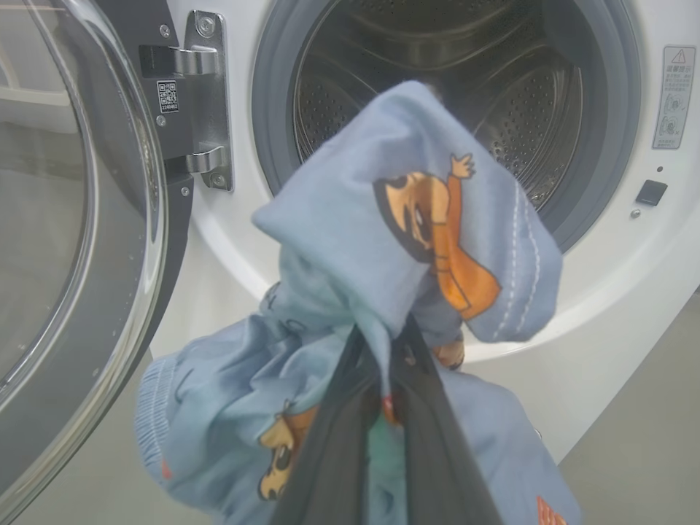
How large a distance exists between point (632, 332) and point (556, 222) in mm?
159

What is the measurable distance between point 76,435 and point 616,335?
1.475ft

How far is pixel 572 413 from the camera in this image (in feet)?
1.415

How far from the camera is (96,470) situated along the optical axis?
0.486m

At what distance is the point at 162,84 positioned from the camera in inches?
9.62

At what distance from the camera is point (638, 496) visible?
1.629 ft

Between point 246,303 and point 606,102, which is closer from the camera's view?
point 606,102

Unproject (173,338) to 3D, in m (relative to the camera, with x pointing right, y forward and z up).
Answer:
(-0.195, 0.427, -0.086)

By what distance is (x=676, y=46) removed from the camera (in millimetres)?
228

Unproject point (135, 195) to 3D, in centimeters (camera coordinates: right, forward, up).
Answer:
(-10.2, 18.2, 3.2)

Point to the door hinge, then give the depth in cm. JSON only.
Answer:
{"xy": [202, 101], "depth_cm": 28.1}

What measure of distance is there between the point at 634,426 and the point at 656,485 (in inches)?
4.55

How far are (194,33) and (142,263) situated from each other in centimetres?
18.2

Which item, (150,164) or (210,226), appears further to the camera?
(210,226)

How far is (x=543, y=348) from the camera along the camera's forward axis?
37.7 cm

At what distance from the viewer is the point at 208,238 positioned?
0.353 meters

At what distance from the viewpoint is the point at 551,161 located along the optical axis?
0.304 m

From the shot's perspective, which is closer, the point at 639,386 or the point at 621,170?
the point at 621,170
